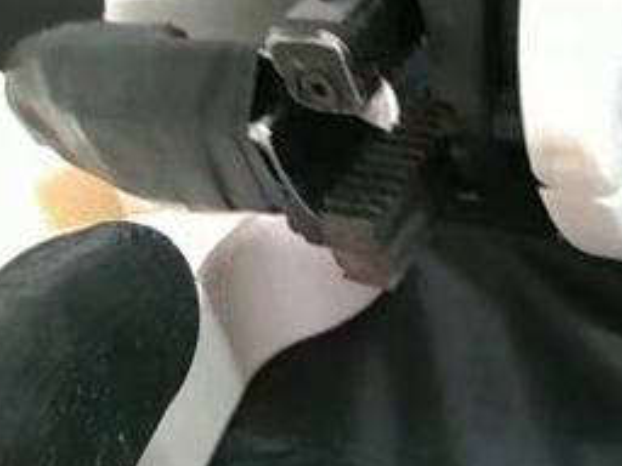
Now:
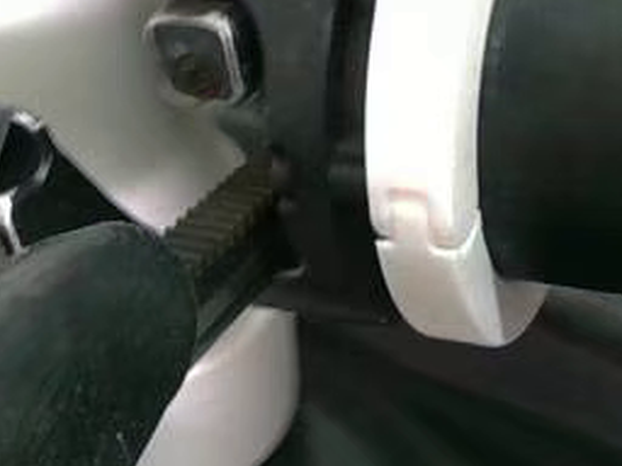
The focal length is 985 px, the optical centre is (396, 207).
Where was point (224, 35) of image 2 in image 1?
moved
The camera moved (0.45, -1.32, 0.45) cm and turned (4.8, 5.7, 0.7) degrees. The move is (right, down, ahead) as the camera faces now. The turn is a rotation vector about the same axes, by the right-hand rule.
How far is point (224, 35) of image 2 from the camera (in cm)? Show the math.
Match in image 1: it moved, so can't triangulate
Depth: about 10.8 cm
